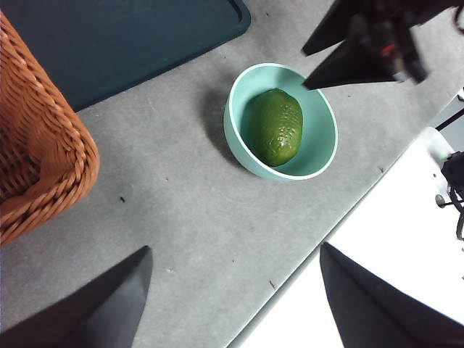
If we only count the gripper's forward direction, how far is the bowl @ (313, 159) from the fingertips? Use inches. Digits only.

8

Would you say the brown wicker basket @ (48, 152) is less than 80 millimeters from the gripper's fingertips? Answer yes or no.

no

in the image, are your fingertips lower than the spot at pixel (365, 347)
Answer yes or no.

no

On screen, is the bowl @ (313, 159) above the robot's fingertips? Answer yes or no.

yes

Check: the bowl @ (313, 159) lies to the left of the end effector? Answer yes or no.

no

